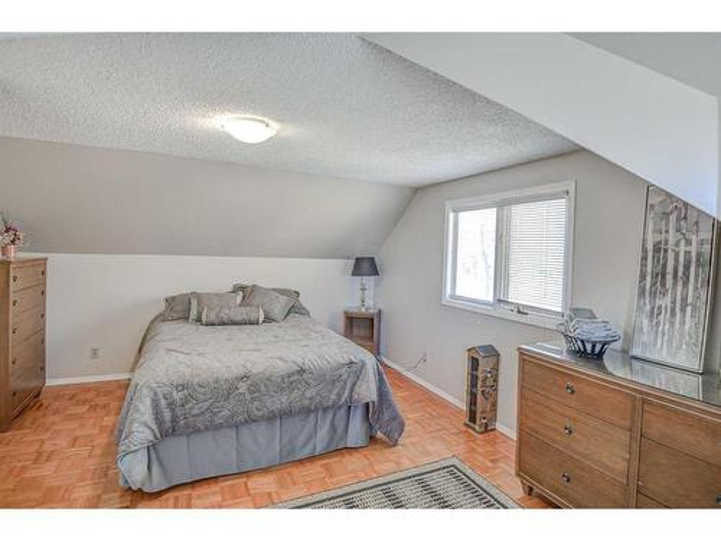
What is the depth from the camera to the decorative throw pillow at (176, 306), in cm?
387.5
